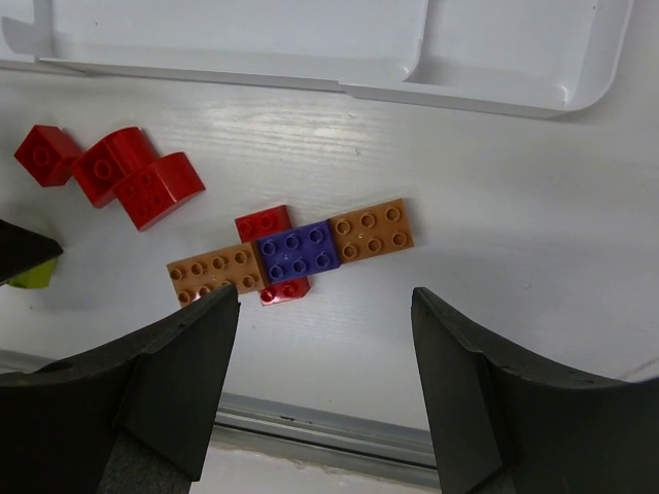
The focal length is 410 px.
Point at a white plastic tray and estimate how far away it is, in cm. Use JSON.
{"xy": [541, 59], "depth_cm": 23.1}
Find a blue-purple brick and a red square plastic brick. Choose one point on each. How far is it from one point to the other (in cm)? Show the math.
Blue-purple brick: at (303, 251), depth ≈ 25.6 cm
Red square plastic brick: at (46, 153), depth ≈ 28.5 cm
Gap across the image ≈ 19.9 cm
Depth gap = 28.5 - 25.6 = 2.9 cm
Straight-line distance = √(gap across the image² + depth gap²) = √(19.9² + 2.9²) = 20.1 cm
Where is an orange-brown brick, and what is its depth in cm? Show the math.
Position in the image: (376, 231)
Edges: (334, 241), (408, 222)
Size in pixels = √((408 - 334)² + (241 - 222)²) = 76 px
True size ≈ 4.8 cm
Depth = focal length × true size / size in pixels = 410 × 4.8 / 76 = 25.9 cm
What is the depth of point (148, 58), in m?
0.275
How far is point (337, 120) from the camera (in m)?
0.262
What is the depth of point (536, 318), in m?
0.264
